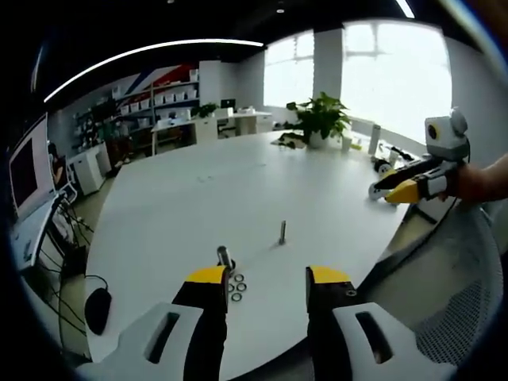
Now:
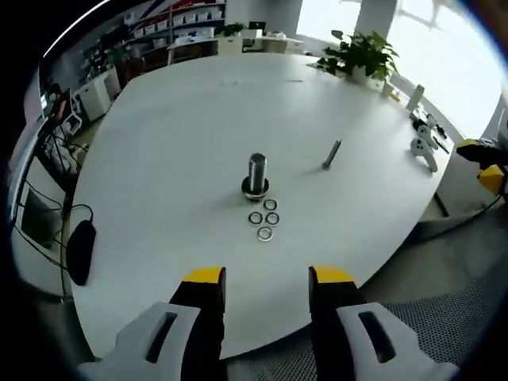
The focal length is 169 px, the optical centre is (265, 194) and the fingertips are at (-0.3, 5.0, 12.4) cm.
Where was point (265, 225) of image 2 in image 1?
[237, 292]
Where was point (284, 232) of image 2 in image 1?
[251, 295]
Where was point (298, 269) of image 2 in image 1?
[264, 320]
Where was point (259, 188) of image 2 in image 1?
[228, 267]
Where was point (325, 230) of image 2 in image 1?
[283, 290]
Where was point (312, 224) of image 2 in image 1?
[272, 287]
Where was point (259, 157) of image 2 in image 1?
[223, 248]
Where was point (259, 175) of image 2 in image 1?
[226, 259]
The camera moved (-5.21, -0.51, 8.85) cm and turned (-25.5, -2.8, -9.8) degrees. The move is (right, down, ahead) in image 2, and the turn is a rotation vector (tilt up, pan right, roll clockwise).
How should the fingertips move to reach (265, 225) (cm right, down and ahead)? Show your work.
In image 1: (237, 292)
Lens distortion: too large to triangulate
Depth ≈ 20.9 cm
Right of the camera ≈ 0.1 cm
Down from the camera ≈ 4.0 cm
Offset = (right, down, depth) - fingertips = (0.1, 4.0, 20.9) - (-0.3, 5.0, 12.4) = (0.4, -1.0, 8.5) cm
If I closed now, would that point be between the fingertips? no
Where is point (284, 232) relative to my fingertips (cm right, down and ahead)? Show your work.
In image 1: (251, 295)
Lens distortion: too large to triangulate
Depth ≈ 20.6 cm
Right of the camera ≈ 2.4 cm
Down from the camera ≈ 4.9 cm
Offset = (right, down, depth) - fingertips = (2.4, 4.9, 20.6) - (-0.3, 5.0, 12.4) = (2.7, -0.1, 8.2) cm
If I closed now, would that point be between the fingertips? no
